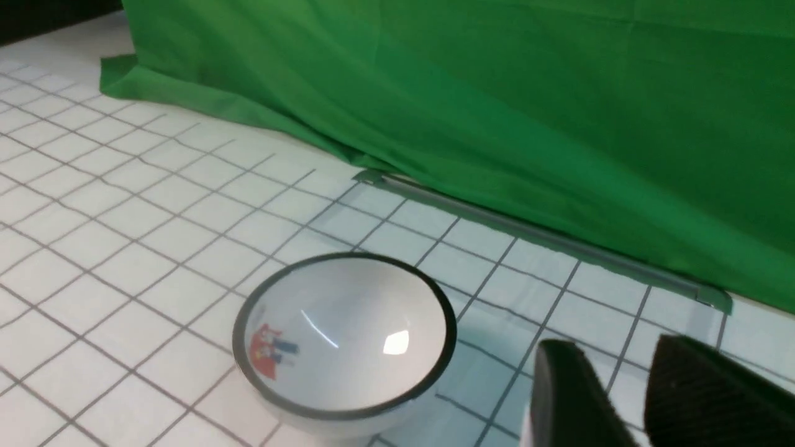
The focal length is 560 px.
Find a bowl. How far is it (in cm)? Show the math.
Pixel: (343, 333)
Edge pixels: (262, 401), (433, 281)
Span in pixels = √((433 − 262)² + (401 − 281)²) = 209 px
Actual span ≈ 10.9 cm
Depth = focal length × actual span ÷ span in pixels = 560 × 10.9 ÷ 209 = 29.2 cm
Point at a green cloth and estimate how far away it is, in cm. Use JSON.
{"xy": [589, 113], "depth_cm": 37.7}
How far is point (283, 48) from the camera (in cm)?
49.8
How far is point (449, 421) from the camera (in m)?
0.30
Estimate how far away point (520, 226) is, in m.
0.43
